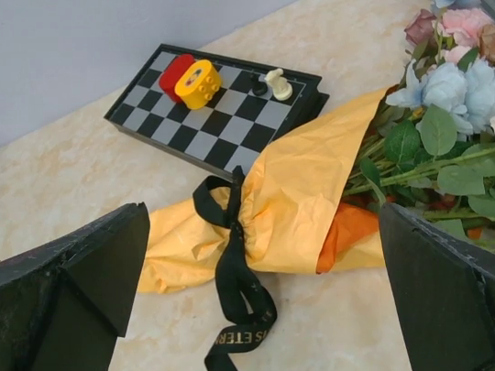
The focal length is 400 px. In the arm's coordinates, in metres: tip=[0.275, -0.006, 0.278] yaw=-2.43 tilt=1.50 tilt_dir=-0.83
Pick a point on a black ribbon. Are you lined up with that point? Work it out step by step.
Black ribbon: pixel (239, 339)
Spot straight below the gripper: (381, 342)
Error right in the picture ≈ -0.126 m
Error up in the picture ≈ 0.008 m
Picture right, in the arm's axes = (cos(yaw), sin(yaw)) = (cos(-2.43), sin(-2.43)) = (-0.757, -0.653)
Picture up, in the arm's axes = (-sin(yaw), cos(yaw)) = (0.653, -0.757)
Move = error right × picture right + error up × picture up = -0.126 × (-0.757, -0.653) + 0.008 × (0.653, -0.757) = (0.101, 0.076) m
Target = tip + move = (0.275, -0.006) + (0.101, 0.076) = (0.376, 0.070) m
Distance to move = √(0.101² + 0.076²) = 0.126 m
Lined up (within 0.02 m)? 0.126 ≥ 0.02, so no
